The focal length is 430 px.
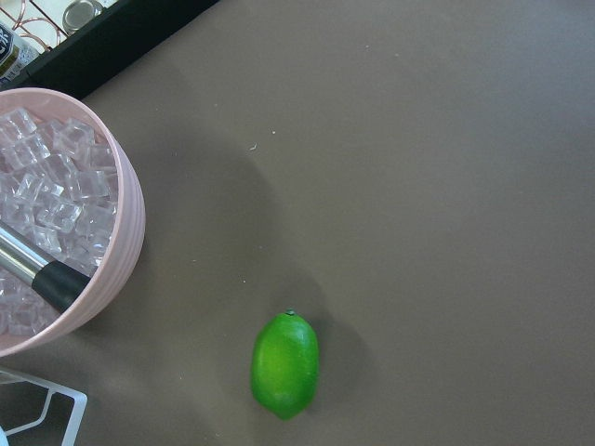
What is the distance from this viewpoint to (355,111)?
1.189ft

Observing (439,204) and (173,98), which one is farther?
(173,98)

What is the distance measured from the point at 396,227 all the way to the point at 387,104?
0.10m

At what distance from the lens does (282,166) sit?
36.3 centimetres

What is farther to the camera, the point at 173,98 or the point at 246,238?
the point at 173,98

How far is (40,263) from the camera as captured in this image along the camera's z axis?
0.30 metres

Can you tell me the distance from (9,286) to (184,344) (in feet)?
0.46

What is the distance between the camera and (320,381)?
1.034 feet

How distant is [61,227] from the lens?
331 millimetres

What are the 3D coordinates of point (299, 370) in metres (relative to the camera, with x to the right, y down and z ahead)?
(0.001, 0.095, 0.281)

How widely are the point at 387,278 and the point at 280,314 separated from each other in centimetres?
8.5

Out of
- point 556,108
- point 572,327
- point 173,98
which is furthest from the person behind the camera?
point 173,98

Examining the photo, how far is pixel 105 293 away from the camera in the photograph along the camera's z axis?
11.32 inches

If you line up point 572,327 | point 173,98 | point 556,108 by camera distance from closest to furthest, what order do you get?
1. point 572,327
2. point 556,108
3. point 173,98

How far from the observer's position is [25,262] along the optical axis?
0.971 ft

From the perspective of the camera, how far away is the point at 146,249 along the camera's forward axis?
1.211 feet

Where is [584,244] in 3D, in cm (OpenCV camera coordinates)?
(20.3, 1.4, 30.4)

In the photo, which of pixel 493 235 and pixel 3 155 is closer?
pixel 493 235

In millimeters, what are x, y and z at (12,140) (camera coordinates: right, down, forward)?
(-226, -67, 342)

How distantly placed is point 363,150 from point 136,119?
0.704 feet

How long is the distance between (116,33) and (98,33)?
0.02m

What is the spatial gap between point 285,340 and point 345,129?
0.18m

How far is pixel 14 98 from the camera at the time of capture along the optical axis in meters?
0.33
